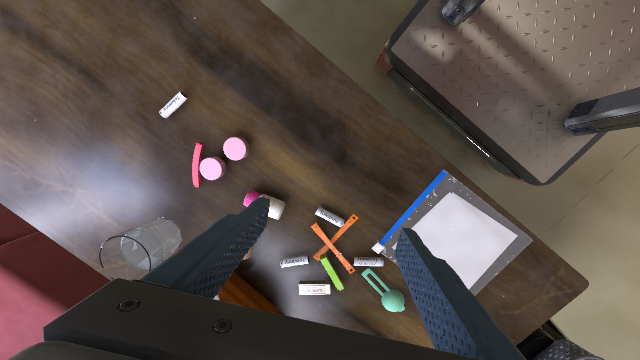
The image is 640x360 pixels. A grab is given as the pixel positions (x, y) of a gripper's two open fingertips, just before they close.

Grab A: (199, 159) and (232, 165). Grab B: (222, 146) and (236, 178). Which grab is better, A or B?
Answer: A

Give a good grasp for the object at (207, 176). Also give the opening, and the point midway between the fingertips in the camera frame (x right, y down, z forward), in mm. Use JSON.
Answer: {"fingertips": [[208, 151], [222, 183]], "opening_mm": 57, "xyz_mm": [-171, -20, 429]}

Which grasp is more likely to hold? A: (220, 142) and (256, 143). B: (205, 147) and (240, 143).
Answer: A

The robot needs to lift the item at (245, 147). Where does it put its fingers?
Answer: [[233, 130], [243, 165]]

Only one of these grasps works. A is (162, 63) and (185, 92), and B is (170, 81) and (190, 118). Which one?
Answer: B

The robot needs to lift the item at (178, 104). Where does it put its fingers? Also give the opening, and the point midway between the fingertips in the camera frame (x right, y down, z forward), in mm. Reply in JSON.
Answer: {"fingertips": [[167, 93], [182, 115]], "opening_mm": 40, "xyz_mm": [-230, -119, 414]}

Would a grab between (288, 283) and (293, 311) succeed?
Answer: No

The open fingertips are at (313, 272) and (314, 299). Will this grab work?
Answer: Yes

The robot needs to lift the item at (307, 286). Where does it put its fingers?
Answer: [[314, 275], [315, 296]]

